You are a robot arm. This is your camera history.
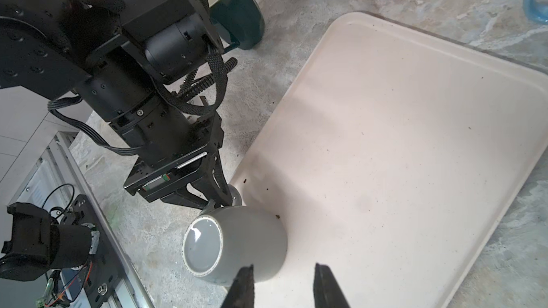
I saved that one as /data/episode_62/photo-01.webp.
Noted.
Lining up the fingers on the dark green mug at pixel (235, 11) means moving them 75 mm left and 50 mm up.
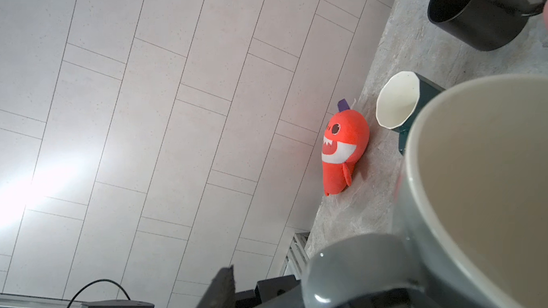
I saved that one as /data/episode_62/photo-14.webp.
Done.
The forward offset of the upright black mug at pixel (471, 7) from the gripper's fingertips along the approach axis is 317 mm.
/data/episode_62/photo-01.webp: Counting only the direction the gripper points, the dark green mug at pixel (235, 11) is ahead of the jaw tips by 352 mm.
